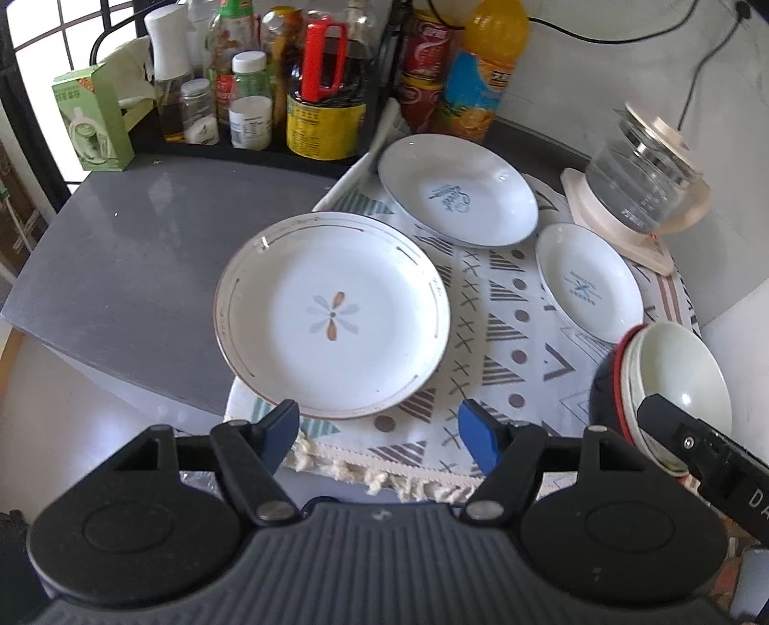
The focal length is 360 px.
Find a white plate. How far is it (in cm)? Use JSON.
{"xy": [332, 309], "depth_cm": 32.7}
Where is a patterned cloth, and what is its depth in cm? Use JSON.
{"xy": [514, 356], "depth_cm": 34.2}
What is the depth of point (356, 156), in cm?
40.4
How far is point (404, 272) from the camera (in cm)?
34.3
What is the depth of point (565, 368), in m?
0.346
